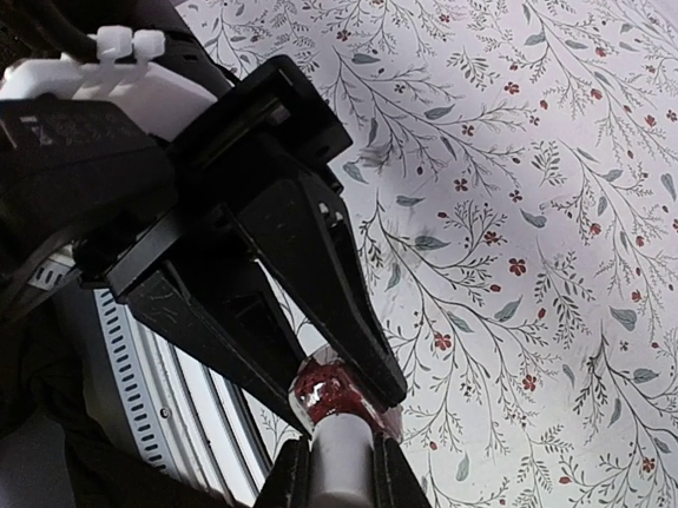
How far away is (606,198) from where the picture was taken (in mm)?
338

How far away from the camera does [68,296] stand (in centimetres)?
40.7

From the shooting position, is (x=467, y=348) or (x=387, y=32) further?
(x=387, y=32)

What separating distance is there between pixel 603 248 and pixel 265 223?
353 millimetres

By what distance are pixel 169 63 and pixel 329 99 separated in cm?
31.4

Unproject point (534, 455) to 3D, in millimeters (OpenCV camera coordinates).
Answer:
(172, 177, 295)

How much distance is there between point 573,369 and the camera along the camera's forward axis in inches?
12.11

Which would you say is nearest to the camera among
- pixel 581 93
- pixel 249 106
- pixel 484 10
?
pixel 249 106

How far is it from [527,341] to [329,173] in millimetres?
264

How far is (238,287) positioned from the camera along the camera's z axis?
0.14m

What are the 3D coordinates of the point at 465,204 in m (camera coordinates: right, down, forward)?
(0.118, -0.046, 0.361)

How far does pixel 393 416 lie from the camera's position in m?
0.12

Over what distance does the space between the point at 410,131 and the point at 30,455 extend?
0.60 meters

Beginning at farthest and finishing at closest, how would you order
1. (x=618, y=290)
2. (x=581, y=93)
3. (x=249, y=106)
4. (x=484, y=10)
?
(x=484, y=10), (x=581, y=93), (x=618, y=290), (x=249, y=106)

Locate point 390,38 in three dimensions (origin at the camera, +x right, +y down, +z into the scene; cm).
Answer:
(6.1, -25.3, 42.4)

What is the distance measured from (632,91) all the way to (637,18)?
153mm

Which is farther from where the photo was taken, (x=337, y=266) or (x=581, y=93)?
(x=581, y=93)

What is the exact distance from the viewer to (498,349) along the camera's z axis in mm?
325

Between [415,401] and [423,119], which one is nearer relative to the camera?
[415,401]

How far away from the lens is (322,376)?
4.37 inches

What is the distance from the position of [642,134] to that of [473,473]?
1.288ft

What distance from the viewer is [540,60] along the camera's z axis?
387 millimetres

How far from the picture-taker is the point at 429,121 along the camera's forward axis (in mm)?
388
